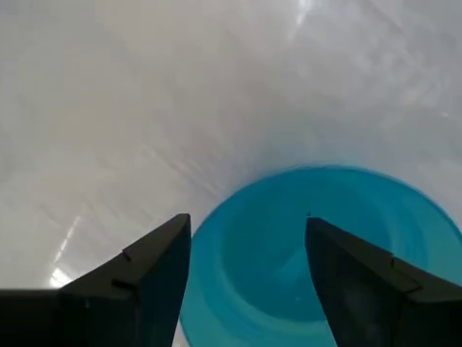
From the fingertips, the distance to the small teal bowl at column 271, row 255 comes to 4.9 centimetres.
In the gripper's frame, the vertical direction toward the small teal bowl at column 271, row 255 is down.
